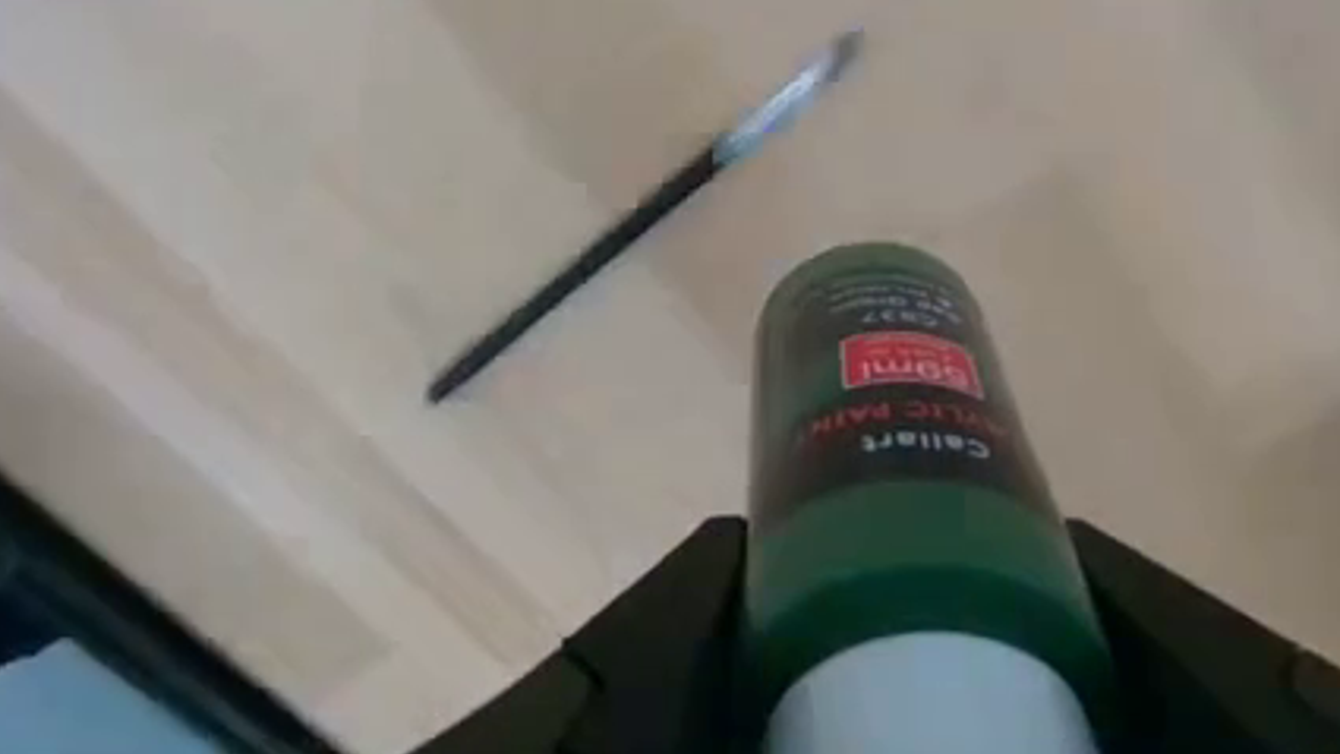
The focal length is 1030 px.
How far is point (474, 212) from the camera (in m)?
0.25
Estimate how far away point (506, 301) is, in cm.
26.1
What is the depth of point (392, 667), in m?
0.32
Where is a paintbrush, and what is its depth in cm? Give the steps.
Location: (644, 216)
Edges: (426, 392), (856, 47)
Apparent span = √((856 − 426)² + (392 − 47)²) = 551 px
Physical span ≈ 14.2 cm
Distance = focal length × physical span / apparent span = 1030 × 14.2 / 551 = 26.5 cm
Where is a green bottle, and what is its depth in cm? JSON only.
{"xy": [906, 512], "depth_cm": 8.2}
